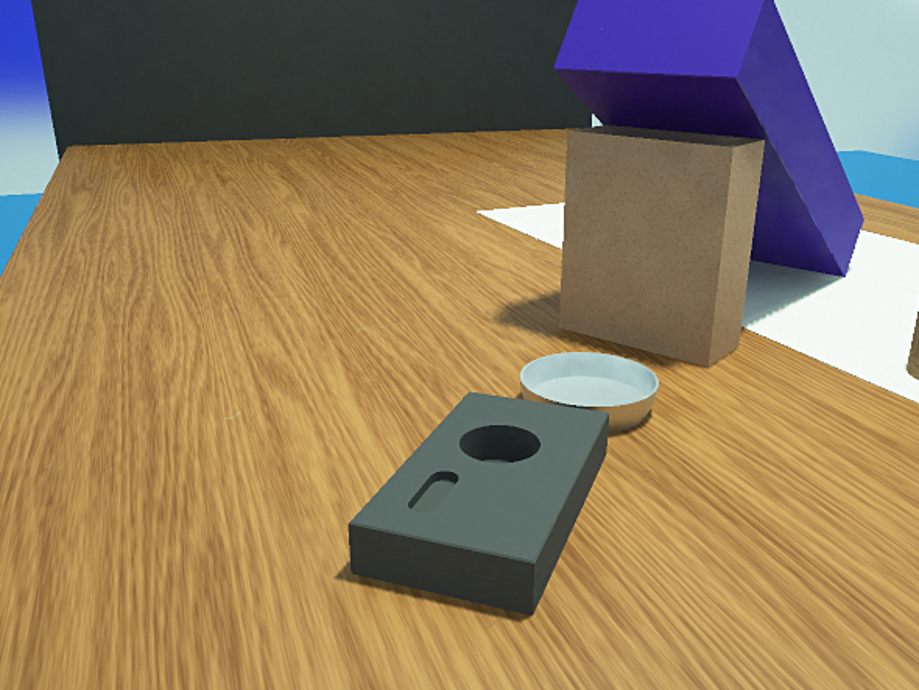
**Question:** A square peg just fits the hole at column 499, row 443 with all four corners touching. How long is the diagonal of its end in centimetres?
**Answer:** 2.6

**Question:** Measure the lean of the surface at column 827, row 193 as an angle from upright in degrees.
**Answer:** 0

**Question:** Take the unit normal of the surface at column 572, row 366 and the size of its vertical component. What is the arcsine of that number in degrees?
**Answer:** 15

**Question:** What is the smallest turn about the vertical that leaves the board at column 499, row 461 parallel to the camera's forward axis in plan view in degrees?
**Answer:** 21

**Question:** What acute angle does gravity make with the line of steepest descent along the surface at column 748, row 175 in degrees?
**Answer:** 0

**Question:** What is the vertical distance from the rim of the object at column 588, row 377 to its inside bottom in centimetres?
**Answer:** 0.9

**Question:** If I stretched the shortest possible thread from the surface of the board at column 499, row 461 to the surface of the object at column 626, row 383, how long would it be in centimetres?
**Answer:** 0.9

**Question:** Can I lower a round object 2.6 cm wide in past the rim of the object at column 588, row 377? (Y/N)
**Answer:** Y

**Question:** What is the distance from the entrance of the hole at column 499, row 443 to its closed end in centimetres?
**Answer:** 1.3

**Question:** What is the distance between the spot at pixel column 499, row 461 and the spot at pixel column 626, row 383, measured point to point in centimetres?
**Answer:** 8.4

